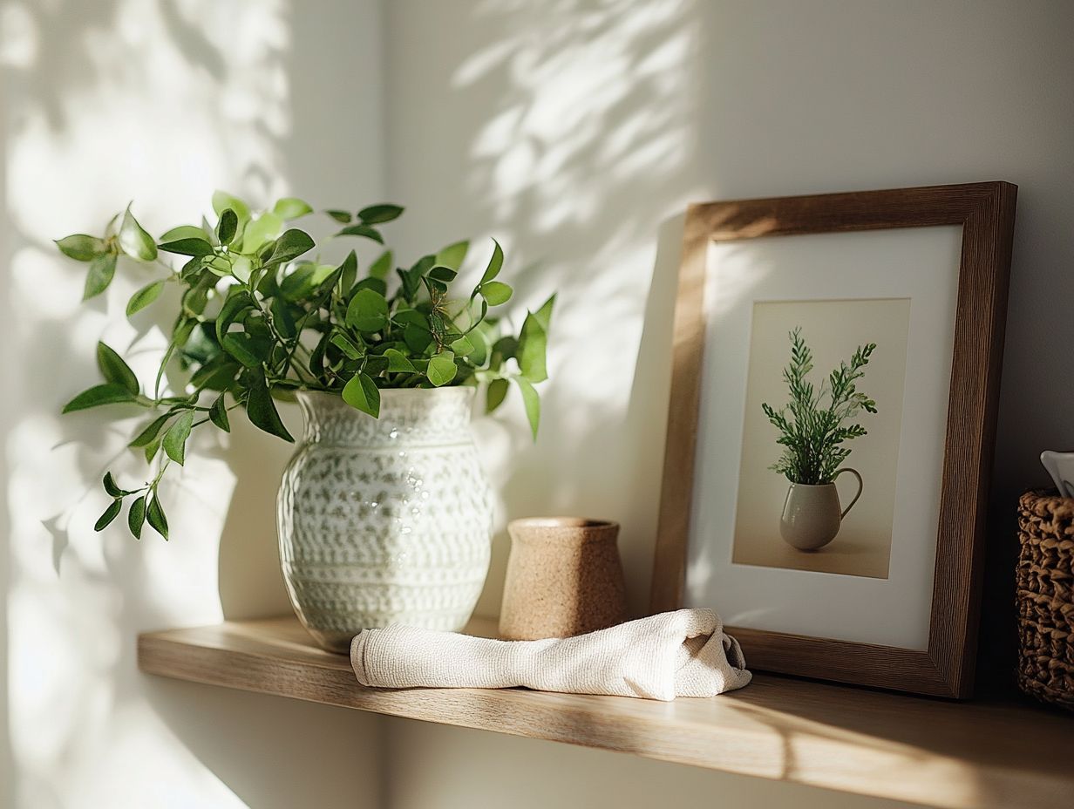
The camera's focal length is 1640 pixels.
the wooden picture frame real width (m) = 0.207
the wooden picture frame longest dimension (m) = 0.308
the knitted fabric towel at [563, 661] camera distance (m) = 1.024
